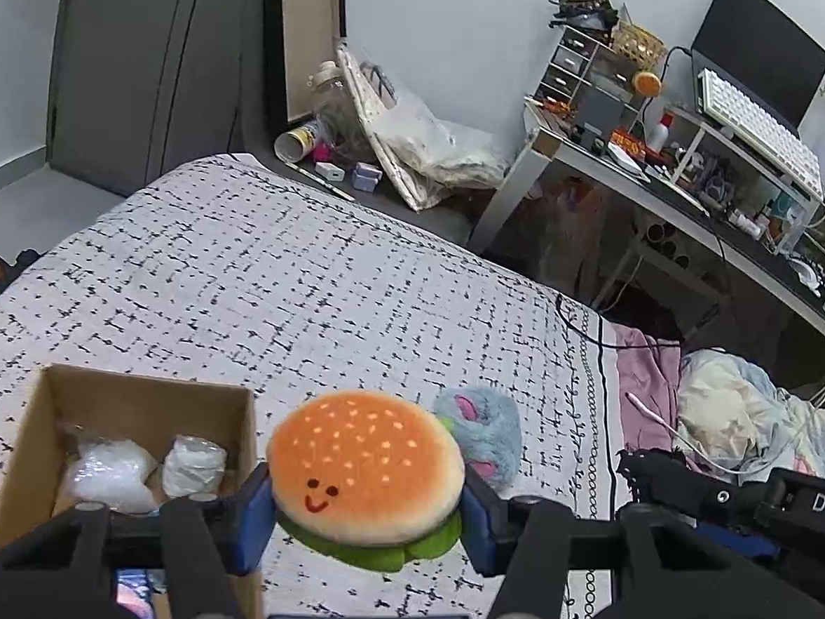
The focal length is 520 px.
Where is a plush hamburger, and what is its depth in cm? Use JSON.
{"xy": [366, 472], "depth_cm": 11.8}
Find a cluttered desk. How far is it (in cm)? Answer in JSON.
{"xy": [688, 163], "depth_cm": 83.7}
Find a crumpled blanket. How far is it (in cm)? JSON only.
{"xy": [751, 416], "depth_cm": 59.5}
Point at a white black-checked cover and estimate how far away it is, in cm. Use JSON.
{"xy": [233, 276], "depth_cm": 57.8}
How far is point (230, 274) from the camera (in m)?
0.580
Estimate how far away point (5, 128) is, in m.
1.200
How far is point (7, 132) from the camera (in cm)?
121.4
